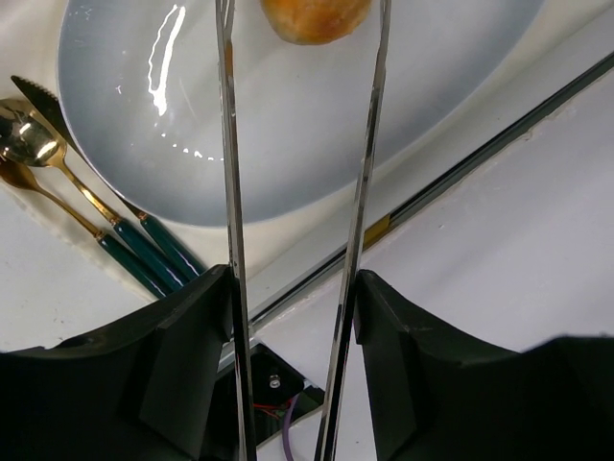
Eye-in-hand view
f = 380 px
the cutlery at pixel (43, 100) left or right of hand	left
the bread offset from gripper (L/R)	2 mm right
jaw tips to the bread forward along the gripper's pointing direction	140 mm
